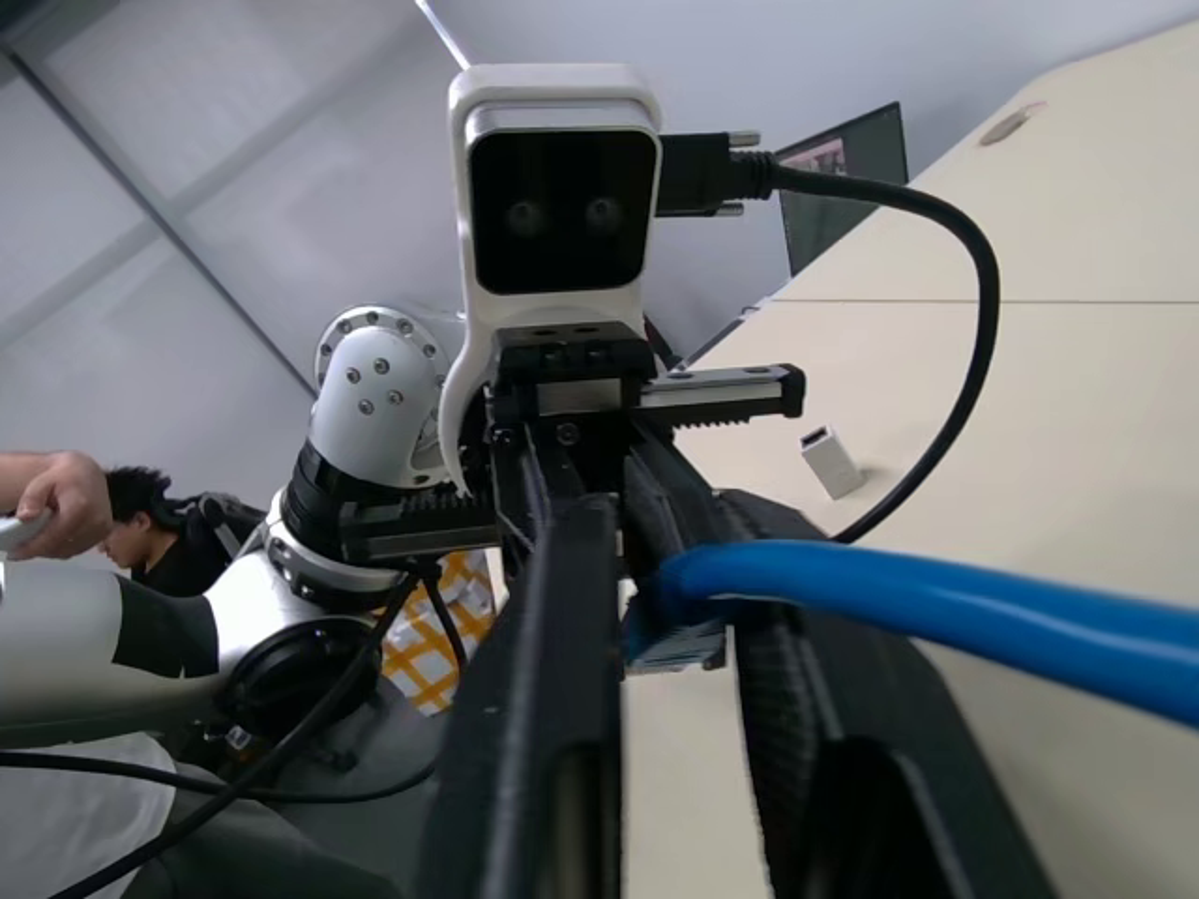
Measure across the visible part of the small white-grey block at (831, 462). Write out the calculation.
True size ≈ 3.9 cm
Endpoints: (811, 432), (850, 491)
Apparent size = √((850 − 811)² + (491 − 432)²) = 71 px
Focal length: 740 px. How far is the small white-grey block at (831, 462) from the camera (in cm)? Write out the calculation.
Distance from the camera = focal length × true size ÷ apparent size = 740 × 3.9 ÷ 71 = 40.6 cm
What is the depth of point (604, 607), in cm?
6.6
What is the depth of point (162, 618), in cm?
29.8
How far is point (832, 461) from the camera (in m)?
0.388
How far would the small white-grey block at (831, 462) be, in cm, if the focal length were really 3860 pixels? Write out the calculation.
Distance from the camera = focal length × true size ÷ apparent size = 3860 × 3.9 ÷ 71 = 212.0 cm
